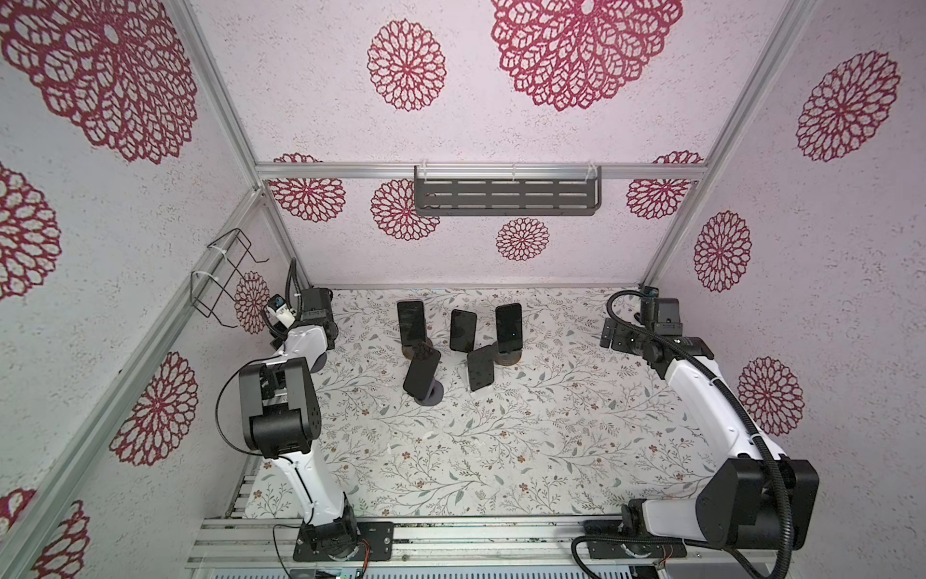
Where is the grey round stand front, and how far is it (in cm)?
(435, 392), 98.4 cm
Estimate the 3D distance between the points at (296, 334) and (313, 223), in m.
0.545
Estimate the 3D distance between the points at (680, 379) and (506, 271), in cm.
76.7
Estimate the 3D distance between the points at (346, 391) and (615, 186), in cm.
94.2
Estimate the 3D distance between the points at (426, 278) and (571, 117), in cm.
65.3
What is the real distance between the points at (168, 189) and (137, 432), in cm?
45.0
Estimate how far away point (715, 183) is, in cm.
95.3
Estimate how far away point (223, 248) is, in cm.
79.7
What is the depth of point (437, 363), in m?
0.897
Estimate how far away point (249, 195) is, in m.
0.944
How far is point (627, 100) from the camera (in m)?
0.836
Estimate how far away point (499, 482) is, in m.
0.834
